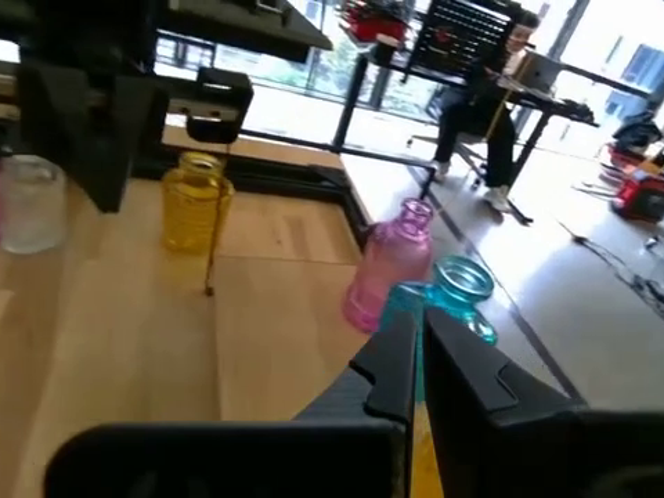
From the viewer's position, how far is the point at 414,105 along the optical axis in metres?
3.673

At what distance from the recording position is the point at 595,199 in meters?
3.875

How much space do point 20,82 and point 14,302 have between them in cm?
23.8

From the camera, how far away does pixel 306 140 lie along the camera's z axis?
2.963 meters

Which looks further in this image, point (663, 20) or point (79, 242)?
point (663, 20)

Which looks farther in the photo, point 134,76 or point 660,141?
point 660,141

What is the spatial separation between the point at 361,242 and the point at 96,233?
1.040 ft

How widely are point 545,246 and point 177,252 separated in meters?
2.798

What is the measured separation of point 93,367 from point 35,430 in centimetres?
6.0

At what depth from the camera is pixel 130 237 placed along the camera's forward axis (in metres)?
0.518

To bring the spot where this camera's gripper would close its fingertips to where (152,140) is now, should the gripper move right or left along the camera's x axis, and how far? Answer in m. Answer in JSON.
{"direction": "left", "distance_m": 0.134}

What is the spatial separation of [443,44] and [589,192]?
8.583 feet

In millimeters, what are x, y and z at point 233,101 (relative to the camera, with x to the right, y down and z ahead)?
(-68, -102, 319)

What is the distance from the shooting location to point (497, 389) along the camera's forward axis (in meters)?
0.063

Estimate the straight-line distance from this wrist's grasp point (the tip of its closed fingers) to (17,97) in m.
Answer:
0.257

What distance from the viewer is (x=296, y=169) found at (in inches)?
28.78

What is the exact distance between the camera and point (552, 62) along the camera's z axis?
2.820 metres

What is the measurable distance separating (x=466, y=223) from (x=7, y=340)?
2689mm

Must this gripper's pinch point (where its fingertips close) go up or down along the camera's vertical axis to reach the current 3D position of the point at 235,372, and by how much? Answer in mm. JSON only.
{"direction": "down", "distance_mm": 77}

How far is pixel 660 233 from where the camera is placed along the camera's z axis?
3.575 meters

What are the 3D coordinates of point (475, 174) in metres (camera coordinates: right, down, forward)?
(1.140, -0.588, 3.471)

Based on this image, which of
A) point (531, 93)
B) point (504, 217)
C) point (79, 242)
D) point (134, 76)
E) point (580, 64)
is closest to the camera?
point (134, 76)

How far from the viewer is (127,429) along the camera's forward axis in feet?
0.120

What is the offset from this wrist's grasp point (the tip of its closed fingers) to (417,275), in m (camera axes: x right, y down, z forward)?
(0.055, 0.005, 0.284)

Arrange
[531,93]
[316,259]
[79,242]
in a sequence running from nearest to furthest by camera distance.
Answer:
[79,242]
[316,259]
[531,93]

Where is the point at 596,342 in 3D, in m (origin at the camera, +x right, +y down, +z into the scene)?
(1.310, 0.462, 2.094)

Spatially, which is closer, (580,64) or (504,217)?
(504,217)
